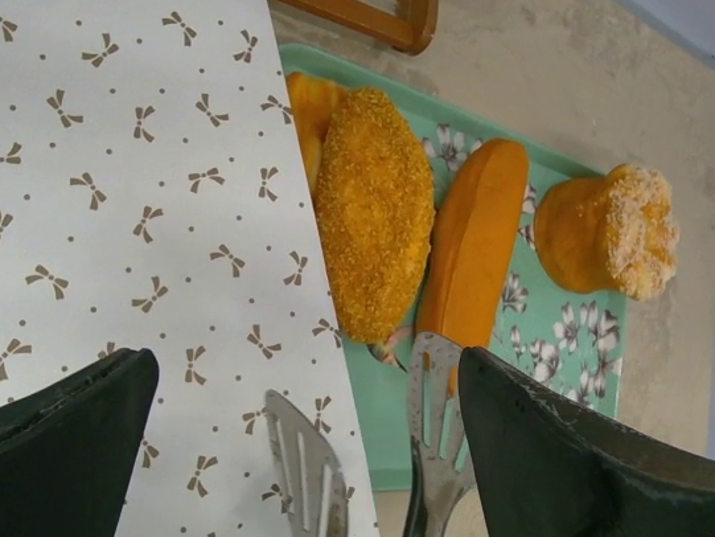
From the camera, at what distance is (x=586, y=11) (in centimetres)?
60.4

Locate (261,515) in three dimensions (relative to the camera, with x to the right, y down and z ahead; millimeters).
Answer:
(-47, 118, 270)

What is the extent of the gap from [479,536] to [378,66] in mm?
413

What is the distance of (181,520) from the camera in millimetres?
254

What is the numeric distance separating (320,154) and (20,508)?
0.309 metres

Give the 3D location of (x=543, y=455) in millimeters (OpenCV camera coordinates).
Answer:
(30, 30, 92)

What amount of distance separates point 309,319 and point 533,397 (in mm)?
194

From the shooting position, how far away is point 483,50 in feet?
1.700

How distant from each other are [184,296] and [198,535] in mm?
109

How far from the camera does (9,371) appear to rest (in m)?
0.235

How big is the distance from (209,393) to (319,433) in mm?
57

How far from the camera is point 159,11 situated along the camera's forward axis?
276mm

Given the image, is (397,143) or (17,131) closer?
(17,131)

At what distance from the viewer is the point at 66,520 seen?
3.81 inches

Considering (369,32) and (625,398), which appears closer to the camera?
(369,32)

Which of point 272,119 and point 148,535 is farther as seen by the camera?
point 272,119

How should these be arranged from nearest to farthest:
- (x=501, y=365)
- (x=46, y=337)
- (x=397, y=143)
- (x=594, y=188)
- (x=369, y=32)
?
(x=501, y=365), (x=46, y=337), (x=397, y=143), (x=369, y=32), (x=594, y=188)

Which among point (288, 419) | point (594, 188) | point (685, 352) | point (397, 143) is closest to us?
point (288, 419)

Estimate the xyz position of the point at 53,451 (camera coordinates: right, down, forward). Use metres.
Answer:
(-0.051, 0.030, 0.092)

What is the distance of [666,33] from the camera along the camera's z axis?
69.3 cm

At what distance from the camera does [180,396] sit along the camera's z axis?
26.1cm

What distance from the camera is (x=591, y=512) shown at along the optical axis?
3.01 inches

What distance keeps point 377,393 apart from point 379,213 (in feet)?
0.531
